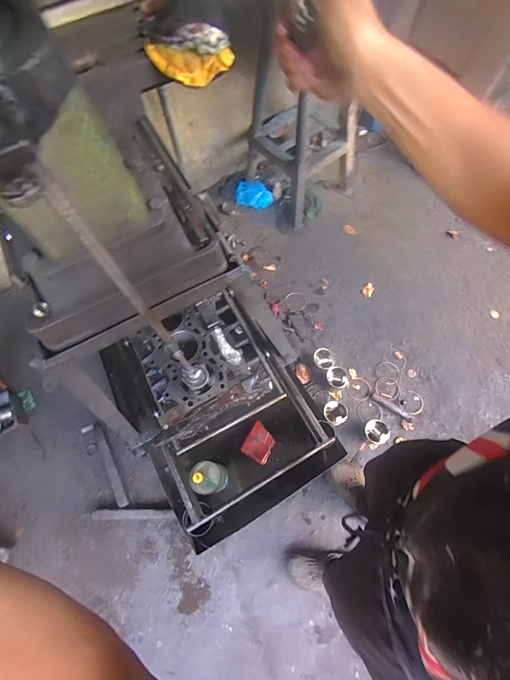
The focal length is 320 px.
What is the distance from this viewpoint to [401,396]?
4.422 ft

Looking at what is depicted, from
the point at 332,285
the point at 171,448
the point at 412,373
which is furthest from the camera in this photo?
the point at 332,285

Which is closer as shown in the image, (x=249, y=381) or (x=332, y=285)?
(x=249, y=381)

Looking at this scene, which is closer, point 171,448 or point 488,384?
point 171,448

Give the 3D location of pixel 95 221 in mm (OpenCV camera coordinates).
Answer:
(-249, -186, 500)

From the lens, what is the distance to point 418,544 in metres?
0.299

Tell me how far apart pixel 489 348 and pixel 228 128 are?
158.6 cm

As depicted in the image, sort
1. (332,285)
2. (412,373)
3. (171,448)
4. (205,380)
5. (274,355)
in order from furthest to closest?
(332,285), (412,373), (274,355), (171,448), (205,380)

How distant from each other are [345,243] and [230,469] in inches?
46.63

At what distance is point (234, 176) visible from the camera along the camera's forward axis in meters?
1.793

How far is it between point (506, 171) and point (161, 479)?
4.109 feet

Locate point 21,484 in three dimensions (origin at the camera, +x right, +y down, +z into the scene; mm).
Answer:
(-926, 571, 1269)

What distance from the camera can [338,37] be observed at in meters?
0.294

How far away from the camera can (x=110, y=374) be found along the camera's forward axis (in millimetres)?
1402

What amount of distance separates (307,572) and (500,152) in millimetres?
1236

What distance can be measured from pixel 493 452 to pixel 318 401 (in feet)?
3.644

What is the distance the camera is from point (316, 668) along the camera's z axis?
103.4 centimetres

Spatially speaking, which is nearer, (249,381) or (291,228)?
(249,381)

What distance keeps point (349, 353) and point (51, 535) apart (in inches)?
53.53

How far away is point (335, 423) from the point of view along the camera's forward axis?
1.249 meters

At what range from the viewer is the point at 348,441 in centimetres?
127.9

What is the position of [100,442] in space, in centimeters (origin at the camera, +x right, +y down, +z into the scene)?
(-61.6, 40.5, 127.3)

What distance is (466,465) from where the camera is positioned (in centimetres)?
28.5
